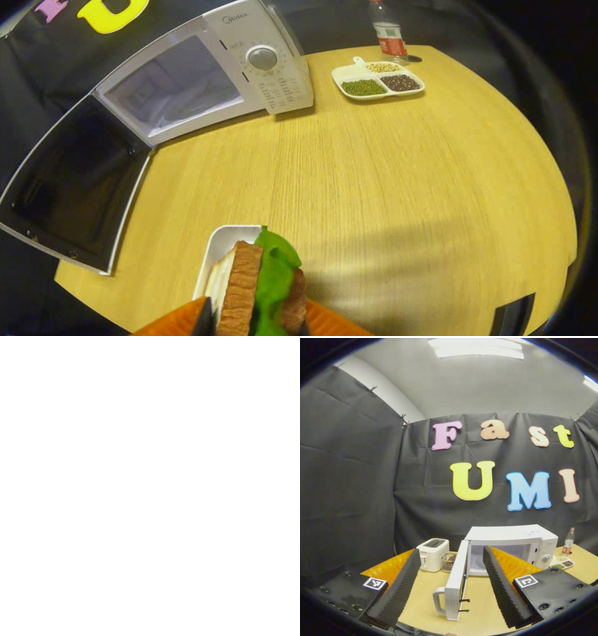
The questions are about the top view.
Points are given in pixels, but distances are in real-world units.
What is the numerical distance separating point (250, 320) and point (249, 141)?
1.074 feet

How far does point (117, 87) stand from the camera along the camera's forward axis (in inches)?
12.32

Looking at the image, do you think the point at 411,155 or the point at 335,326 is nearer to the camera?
the point at 335,326

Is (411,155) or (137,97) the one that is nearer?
(411,155)

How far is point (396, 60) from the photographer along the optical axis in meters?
0.433

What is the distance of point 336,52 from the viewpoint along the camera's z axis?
58.5cm

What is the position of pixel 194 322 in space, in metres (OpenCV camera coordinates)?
(-0.049, 0.088, 0.079)

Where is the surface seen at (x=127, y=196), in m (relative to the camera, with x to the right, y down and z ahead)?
(-0.338, 0.051, 0.354)

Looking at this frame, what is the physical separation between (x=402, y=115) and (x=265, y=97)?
0.218 m

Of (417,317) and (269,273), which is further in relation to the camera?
(417,317)

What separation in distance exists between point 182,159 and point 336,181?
305mm

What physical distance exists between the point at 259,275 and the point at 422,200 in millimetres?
201

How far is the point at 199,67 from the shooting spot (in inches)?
13.57

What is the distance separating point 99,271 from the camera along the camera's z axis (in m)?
0.228

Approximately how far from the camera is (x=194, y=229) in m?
0.279

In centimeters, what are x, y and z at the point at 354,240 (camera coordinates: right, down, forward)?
(6.0, 8.1, 21.7)

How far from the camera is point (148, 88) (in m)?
0.349

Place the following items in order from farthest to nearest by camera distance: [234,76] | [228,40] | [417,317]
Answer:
[234,76], [228,40], [417,317]

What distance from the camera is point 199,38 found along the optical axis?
0.272 metres

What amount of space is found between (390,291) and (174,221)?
0.315 metres

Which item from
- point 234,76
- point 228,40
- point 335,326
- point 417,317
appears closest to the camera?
point 335,326

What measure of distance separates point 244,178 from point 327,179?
12.0 cm

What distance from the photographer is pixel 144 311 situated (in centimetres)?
19.8
